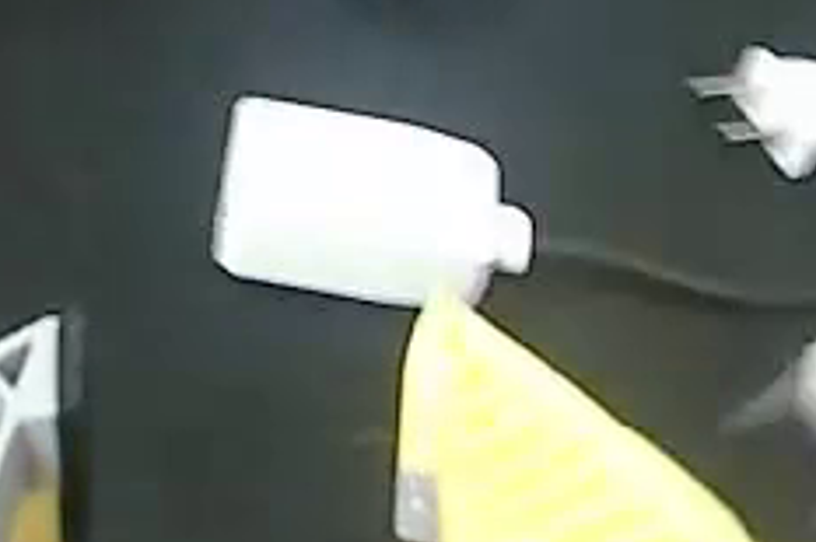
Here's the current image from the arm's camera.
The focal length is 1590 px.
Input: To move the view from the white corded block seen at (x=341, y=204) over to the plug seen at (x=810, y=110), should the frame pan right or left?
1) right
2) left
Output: 1
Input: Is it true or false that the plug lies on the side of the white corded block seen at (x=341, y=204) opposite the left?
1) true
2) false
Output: 1
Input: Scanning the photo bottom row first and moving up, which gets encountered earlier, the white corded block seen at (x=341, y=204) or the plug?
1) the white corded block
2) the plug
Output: 1
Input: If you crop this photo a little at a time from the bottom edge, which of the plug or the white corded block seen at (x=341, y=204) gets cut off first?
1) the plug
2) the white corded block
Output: 2
